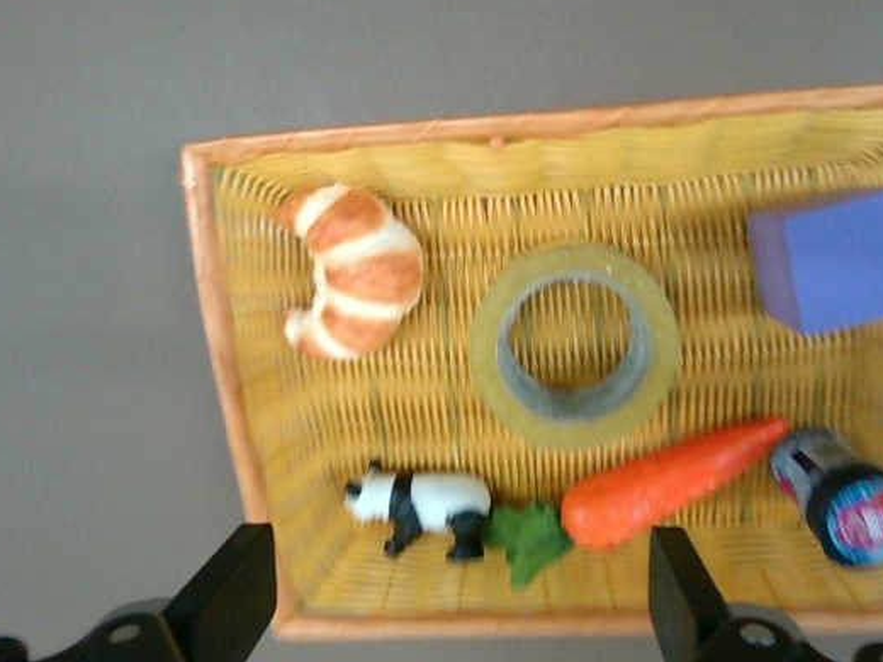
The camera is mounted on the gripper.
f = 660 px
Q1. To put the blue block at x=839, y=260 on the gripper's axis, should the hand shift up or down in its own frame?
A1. up

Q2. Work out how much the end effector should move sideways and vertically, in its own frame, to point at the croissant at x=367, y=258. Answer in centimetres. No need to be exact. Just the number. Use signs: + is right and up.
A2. (-6, +8)

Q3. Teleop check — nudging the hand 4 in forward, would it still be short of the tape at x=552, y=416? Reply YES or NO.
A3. YES

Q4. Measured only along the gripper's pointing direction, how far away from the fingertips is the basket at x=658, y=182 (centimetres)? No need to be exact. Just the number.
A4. 22

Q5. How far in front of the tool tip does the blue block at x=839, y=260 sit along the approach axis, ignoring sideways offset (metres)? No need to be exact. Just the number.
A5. 0.16

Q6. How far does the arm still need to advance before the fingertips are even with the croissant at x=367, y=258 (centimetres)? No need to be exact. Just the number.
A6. 19

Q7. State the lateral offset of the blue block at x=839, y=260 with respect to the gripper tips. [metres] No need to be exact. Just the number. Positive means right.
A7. +0.17

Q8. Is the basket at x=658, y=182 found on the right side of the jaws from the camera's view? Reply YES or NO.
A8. YES

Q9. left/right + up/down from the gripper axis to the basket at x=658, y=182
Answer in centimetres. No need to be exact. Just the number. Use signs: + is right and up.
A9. (+10, +12)

